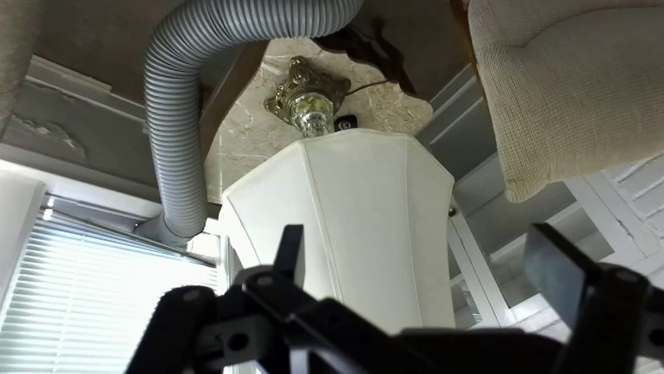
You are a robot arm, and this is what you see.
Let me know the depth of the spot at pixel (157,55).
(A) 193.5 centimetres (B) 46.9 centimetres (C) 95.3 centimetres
(C)
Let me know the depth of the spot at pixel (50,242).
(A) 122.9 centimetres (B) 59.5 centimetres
(A)
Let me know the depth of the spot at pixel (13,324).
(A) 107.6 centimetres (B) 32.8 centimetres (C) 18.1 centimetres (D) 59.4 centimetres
(A)
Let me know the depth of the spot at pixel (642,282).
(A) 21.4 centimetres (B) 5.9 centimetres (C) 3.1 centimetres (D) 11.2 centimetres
(D)
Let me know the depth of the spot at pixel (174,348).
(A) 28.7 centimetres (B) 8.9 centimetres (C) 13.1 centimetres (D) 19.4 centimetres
(B)
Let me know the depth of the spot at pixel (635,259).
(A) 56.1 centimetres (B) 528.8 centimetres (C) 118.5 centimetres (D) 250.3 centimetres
(C)
